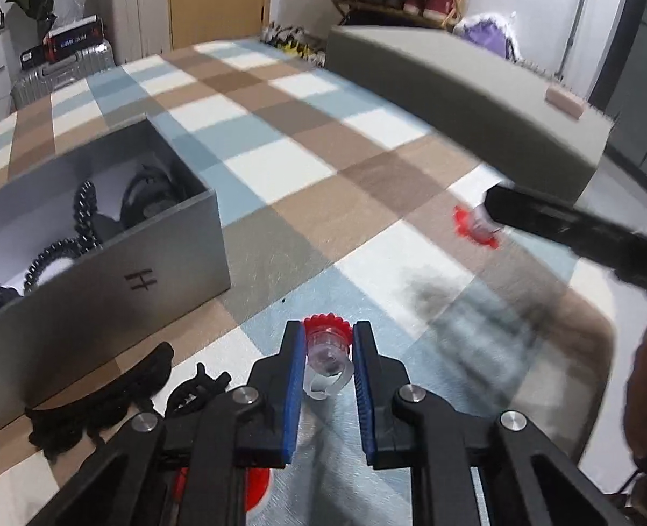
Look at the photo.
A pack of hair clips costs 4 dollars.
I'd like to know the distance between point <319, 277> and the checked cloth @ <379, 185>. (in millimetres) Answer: Measured in 3D, the distance from point <319, 277> to the checked cloth @ <379, 185> is 101 millimetres.
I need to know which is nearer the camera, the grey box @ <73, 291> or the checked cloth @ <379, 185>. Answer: Of the checked cloth @ <379, 185> and the grey box @ <73, 291>, the one nearer the lens is the grey box.
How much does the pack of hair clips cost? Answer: 4 dollars
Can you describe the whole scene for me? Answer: A gripper is holding a small clear item with a red edge above a table with a checked cover. An open grey box with black hair ties inside sits on the left, with black clips near it. On the right, another black gripper arm reaches in near a second small red and clear item.
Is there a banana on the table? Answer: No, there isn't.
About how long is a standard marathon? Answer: A standard marathon is about 42.2 kilometres long.
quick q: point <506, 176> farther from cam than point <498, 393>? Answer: Yep.
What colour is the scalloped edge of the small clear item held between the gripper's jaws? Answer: Its scalloped edge is red.
